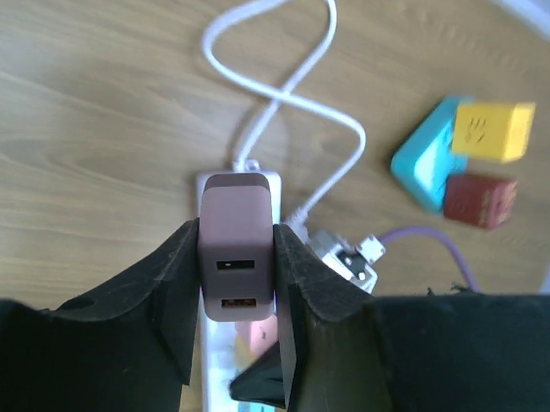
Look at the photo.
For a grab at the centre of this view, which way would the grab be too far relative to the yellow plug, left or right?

left

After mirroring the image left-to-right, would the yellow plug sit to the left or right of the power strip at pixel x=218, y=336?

left

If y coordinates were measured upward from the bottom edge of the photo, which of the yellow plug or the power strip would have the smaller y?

the power strip

